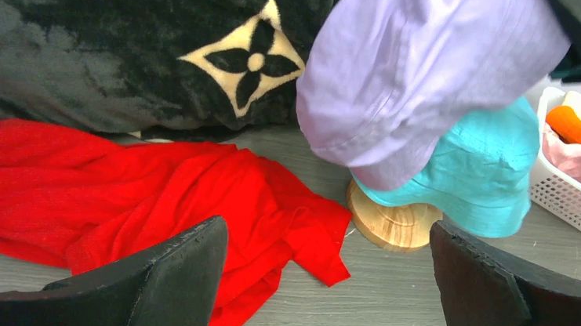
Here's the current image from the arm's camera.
- distance camera the wooden hat stand seen at [395, 227]
I need it in centimetres. Reply in plain English.
- 48.1 centimetres.
- On which side, left or right, of the fingers is the teal hat seen at [472, 180]? Reply in plain English.
- I'd say right.
- What depth does the camera see the teal hat seen at [472, 180] at (centimetres)? Reply in plain English.
- Close to 35.8 centimetres.
- Give the horizontal offset in the image from the fingertips to the wooden hat stand seen at [395, 227]. I need it in centimetres. Reply in plain English.
- Should be 9.2 centimetres right.
